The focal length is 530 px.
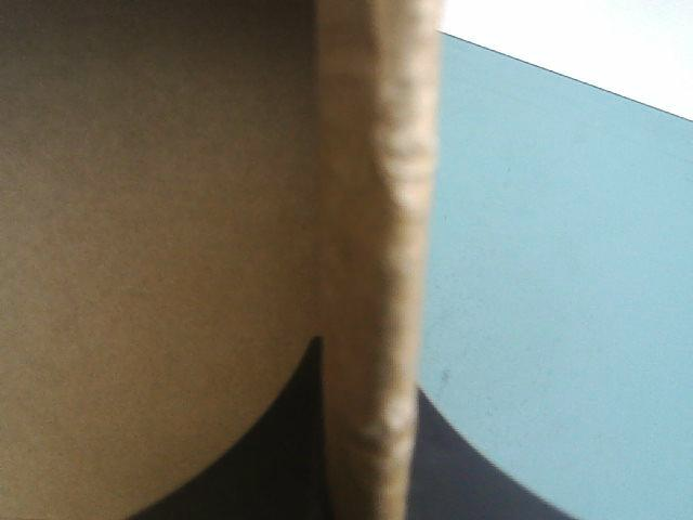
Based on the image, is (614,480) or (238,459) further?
(614,480)

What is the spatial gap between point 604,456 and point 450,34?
0.441 meters

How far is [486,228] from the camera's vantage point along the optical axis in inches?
19.96

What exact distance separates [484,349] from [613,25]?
0.403m

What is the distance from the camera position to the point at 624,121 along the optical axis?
57.3 cm

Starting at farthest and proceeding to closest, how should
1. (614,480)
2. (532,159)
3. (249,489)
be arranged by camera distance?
1. (532,159)
2. (614,480)
3. (249,489)

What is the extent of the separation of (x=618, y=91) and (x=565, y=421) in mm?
361

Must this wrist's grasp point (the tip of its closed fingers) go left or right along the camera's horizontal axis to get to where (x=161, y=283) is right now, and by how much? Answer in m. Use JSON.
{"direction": "left", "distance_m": 0.065}

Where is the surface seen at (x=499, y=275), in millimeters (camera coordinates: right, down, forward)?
(141, 37, 489)

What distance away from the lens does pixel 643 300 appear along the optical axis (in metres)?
0.495

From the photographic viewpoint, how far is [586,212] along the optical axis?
52.5cm

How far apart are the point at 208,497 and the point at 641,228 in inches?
21.83

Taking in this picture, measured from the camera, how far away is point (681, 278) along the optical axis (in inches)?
19.98

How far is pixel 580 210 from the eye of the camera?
52.5 cm

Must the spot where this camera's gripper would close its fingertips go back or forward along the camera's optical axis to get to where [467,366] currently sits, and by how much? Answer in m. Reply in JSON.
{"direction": "forward", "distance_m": 0.332}

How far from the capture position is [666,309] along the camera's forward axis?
0.494 meters

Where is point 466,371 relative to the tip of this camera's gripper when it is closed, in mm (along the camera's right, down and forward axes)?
(101, 83, 330)

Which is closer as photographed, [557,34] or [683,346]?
[683,346]

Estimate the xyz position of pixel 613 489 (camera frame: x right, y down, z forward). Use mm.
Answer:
(213, 202, 428)

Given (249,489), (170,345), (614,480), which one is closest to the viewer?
(249,489)

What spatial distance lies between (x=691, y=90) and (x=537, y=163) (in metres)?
0.217

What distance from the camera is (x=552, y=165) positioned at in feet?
1.779

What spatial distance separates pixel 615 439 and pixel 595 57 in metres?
0.402

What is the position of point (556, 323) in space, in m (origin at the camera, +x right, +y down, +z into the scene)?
(0.187, 0.078, 0.477)

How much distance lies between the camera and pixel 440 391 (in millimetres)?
443

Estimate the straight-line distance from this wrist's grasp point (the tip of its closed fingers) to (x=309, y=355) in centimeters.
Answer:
2.0

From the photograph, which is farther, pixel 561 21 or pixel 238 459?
pixel 561 21
